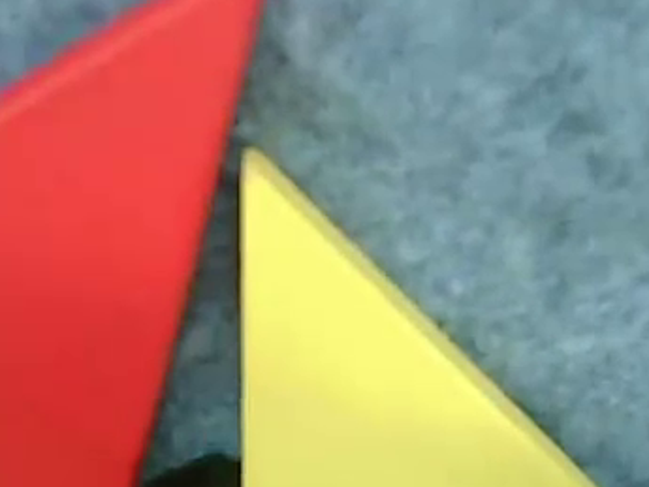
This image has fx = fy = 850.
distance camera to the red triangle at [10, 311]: 3.7 inches.
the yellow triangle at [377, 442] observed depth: 4.0 inches.
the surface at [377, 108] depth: 3.7 inches.
